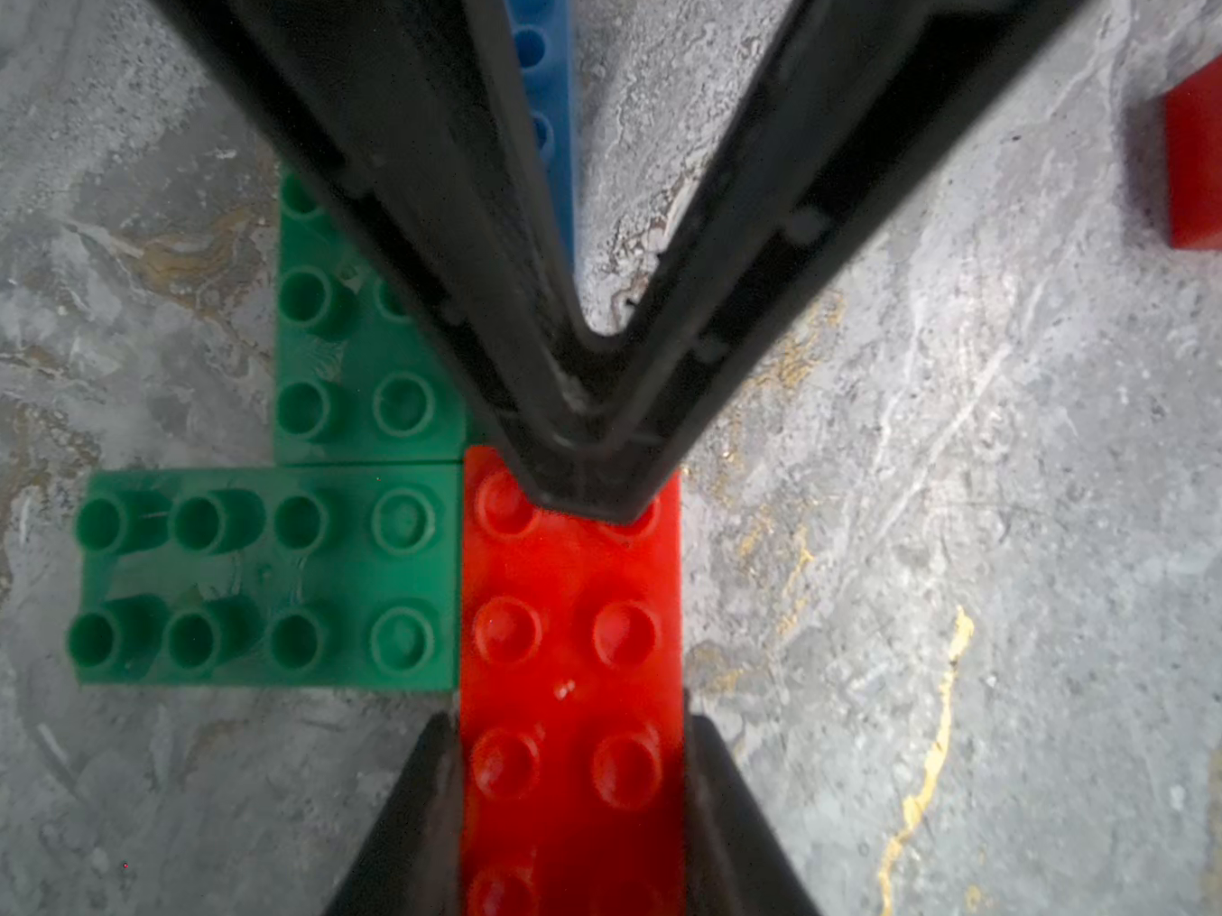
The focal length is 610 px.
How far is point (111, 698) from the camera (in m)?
0.13
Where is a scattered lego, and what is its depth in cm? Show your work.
Position in the image: (569, 700)
Opposite edges: (460, 696), (682, 696)
Apparent span = 682 − 460 = 222 px
True span ≈ 3.3 cm
Depth = focal length × true span / apparent span = 610 × 3.3 / 222 = 9.1 cm
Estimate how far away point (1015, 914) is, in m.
0.11
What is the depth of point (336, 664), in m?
0.09
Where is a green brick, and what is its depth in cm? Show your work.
Position in the image: (256, 577)
Opposite edges: (83, 569), (458, 577)
Apparent span = √((458 − 83)² + (577 − 569)²) = 375 px
True span ≈ 6.3 cm
Depth = focal length × true span / apparent span = 610 × 6.3 / 375 = 10.2 cm
